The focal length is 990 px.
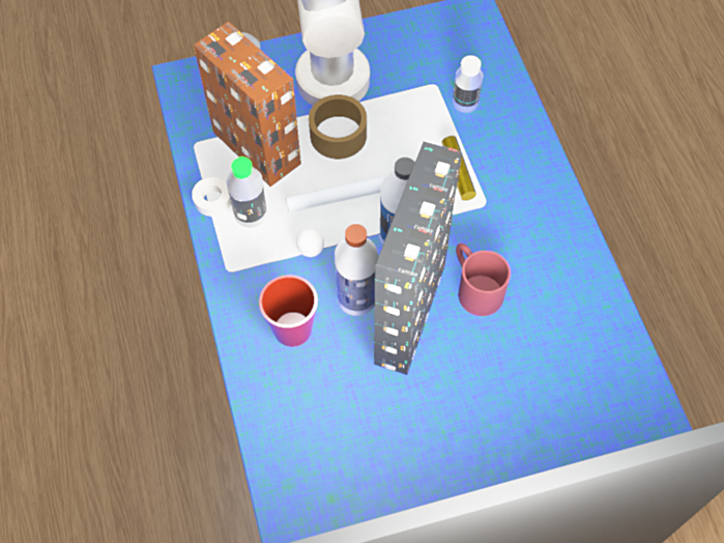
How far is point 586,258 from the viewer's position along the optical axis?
1.519m

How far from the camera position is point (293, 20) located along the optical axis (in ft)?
8.539

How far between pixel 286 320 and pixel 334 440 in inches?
7.76

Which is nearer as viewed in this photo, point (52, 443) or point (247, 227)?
point (247, 227)

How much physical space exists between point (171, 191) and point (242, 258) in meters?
0.896

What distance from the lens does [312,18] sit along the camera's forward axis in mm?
1474

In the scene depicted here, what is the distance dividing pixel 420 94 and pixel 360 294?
0.424 m

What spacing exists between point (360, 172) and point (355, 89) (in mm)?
144

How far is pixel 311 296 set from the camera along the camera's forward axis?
1.405 m

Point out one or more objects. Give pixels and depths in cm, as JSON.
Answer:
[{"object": "bottle", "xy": [247, 194], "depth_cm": 146.0}, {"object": "ball", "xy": [310, 243], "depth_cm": 148.4}, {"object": "cup", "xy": [289, 309], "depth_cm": 146.4}]

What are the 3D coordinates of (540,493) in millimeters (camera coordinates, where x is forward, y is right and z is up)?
(1076, 192, -240)

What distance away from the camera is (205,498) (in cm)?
200.7

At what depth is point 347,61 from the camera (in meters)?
1.591

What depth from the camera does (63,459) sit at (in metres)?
2.046

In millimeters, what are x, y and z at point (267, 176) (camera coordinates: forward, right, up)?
(1552, -148, 149)

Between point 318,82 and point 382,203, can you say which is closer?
point 382,203

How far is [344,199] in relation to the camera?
1.552 meters
